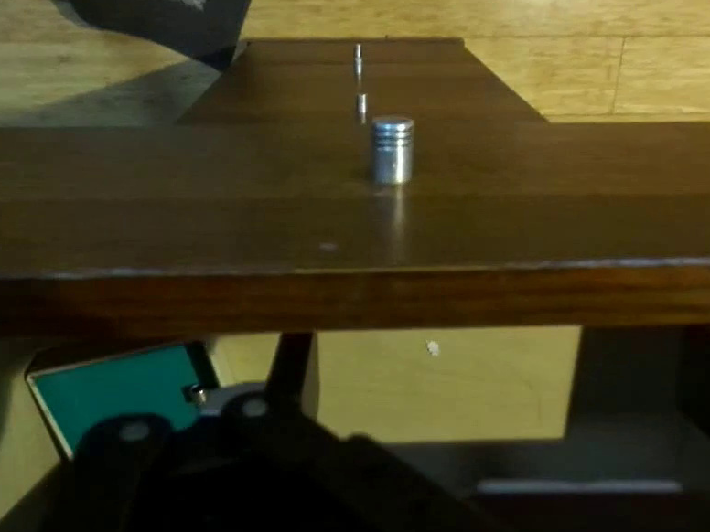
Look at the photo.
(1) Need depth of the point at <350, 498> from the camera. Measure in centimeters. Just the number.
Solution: 8.7
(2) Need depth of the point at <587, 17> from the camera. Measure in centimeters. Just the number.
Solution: 113.9
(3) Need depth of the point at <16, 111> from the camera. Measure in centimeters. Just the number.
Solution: 123.2
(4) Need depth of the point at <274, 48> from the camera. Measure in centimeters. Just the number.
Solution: 106.7
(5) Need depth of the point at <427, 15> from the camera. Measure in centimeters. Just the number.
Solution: 113.6
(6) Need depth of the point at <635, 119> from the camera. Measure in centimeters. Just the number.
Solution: 121.6
